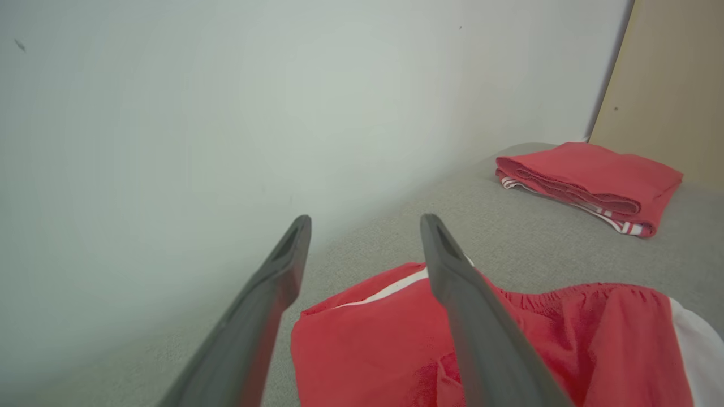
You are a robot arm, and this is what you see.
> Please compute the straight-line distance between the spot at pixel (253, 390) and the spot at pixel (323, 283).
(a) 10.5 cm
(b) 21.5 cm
(b) 21.5 cm
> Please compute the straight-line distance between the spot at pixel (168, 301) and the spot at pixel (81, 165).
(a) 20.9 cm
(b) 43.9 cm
(a) 20.9 cm
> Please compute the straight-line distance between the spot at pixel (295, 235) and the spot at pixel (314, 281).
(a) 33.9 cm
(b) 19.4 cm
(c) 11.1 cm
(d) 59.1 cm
(b) 19.4 cm
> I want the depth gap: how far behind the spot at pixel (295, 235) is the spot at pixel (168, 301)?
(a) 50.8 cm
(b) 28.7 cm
(b) 28.7 cm
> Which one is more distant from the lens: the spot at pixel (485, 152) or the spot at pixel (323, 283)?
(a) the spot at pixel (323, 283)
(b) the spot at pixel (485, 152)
(b) the spot at pixel (485, 152)
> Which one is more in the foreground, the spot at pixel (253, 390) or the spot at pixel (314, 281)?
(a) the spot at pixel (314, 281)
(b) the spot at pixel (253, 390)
(b) the spot at pixel (253, 390)
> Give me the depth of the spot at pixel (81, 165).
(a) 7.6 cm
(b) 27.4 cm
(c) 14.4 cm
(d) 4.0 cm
(b) 27.4 cm
